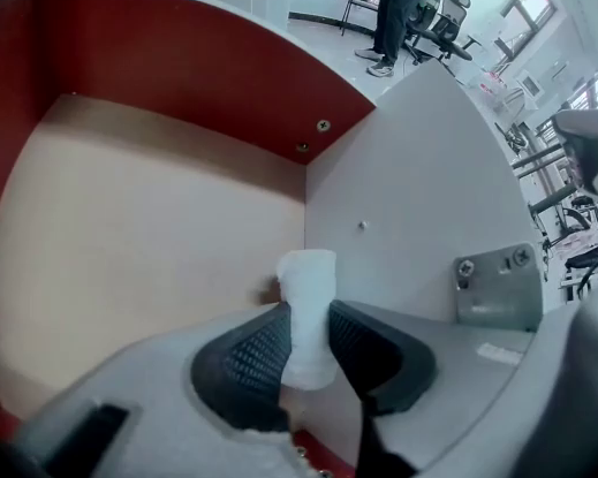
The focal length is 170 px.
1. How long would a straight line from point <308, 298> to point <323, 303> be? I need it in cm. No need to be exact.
1 centimetre.
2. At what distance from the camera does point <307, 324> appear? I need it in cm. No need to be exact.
10 centimetres.
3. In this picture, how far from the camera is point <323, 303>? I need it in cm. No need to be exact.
10 centimetres.
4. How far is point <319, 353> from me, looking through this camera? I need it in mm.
101 millimetres.
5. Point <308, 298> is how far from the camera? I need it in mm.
102 millimetres.
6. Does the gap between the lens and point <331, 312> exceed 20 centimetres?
No.
